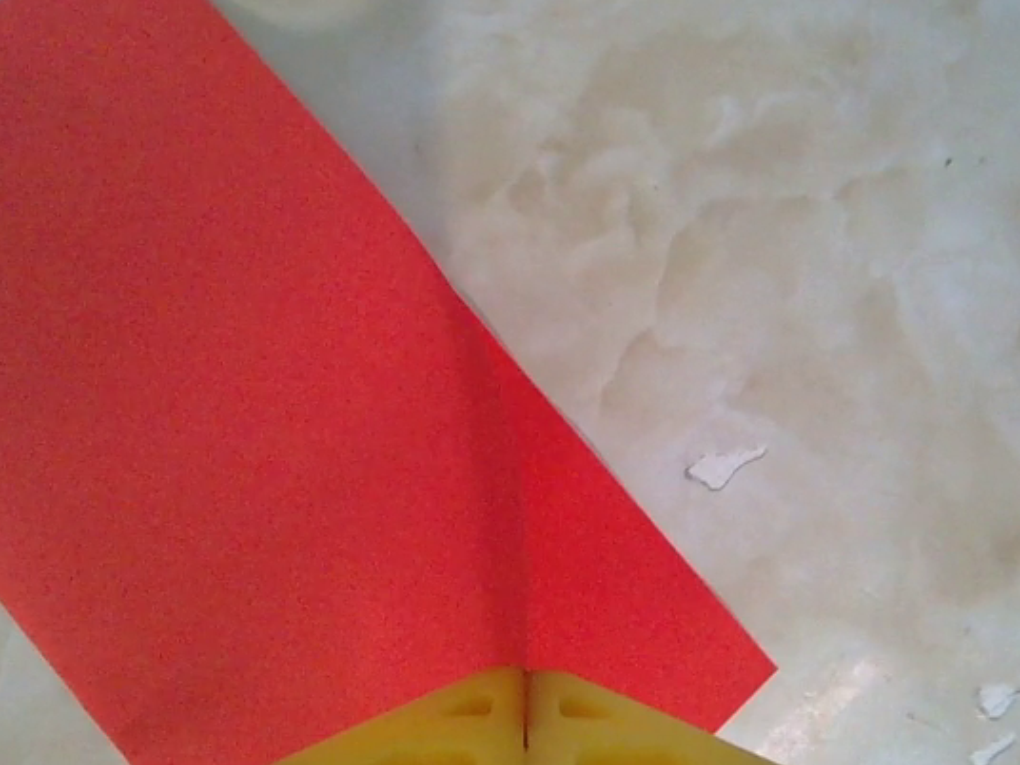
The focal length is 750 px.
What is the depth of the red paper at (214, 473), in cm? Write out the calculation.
True size ≈ 9.7 cm
Edges: (28, 629), (444, 282)
Size in the image = √((444 - 28)² + (629 - 282)²) = 542 px
Distance = focal length · true size / size in the image = 750 · 9.7 / 542 = 13.4 cm
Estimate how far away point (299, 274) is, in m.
0.144
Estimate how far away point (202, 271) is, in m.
0.142
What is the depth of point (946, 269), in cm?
16.0
